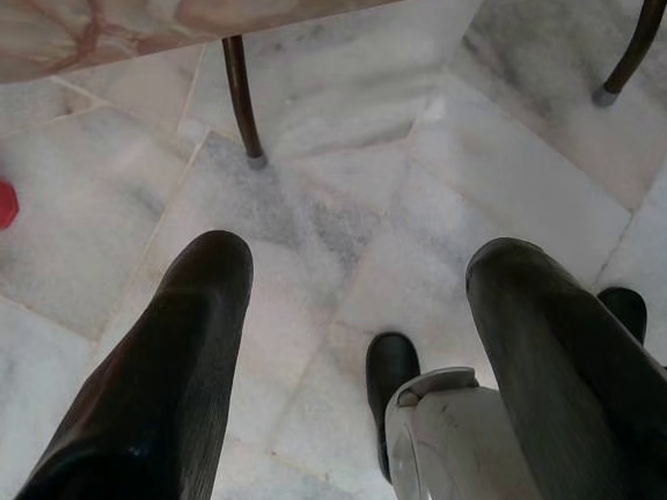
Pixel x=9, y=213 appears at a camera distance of 64 centimetres.
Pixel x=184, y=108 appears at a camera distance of 65 centimetres.
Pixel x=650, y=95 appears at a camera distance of 63 centimetres.
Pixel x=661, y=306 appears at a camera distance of 62 centimetres.
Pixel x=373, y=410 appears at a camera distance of 61 centimetres.
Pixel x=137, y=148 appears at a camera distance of 65 centimetres.
